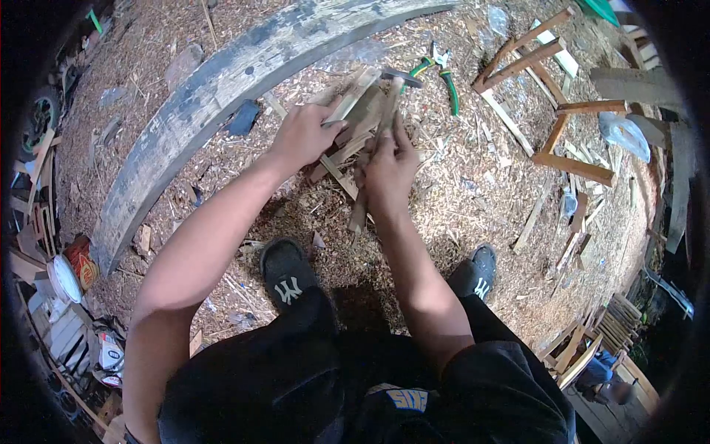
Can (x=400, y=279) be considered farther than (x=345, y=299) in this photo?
No

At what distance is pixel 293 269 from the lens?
457mm

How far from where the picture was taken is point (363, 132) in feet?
1.20

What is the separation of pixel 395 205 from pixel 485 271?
0.36m

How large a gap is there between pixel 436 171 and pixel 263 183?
32.1 cm

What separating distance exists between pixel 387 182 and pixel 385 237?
7.6 cm

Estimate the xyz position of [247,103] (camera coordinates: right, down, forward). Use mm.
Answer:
(-191, -217, 315)

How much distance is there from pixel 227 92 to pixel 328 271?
0.41 m

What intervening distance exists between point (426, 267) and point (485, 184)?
11.02 inches

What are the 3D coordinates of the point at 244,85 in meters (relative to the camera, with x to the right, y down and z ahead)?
(-0.181, -0.228, 0.274)

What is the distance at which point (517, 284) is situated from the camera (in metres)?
0.57

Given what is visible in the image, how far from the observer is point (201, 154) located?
353 millimetres

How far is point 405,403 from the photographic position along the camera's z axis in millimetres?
190

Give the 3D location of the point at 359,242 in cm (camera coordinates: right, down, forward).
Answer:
(0.2, 2.7, 46.8)

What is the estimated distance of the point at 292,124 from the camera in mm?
281

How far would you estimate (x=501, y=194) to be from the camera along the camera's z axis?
45.3 centimetres

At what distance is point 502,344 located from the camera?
0.849 ft

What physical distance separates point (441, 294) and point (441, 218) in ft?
0.68

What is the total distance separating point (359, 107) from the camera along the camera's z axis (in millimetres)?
346
